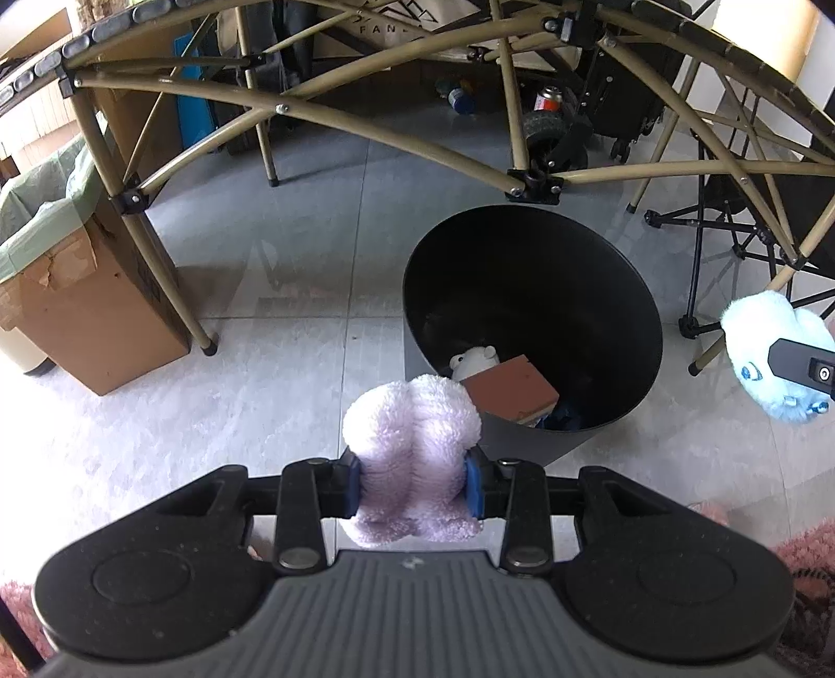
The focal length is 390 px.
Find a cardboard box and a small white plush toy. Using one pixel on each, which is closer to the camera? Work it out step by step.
Cardboard box: at (99, 318), depth ≈ 39.8 cm
Small white plush toy: at (473, 360), depth ≈ 46.8 cm
Comparison: 39.8 < 46.8
Answer: cardboard box
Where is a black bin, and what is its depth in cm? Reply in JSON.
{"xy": [600, 292], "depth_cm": 35.4}
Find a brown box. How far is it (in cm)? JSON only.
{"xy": [509, 391], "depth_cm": 40.7}
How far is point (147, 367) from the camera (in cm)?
52.3
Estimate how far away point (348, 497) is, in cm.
9.6
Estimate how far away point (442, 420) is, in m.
0.123
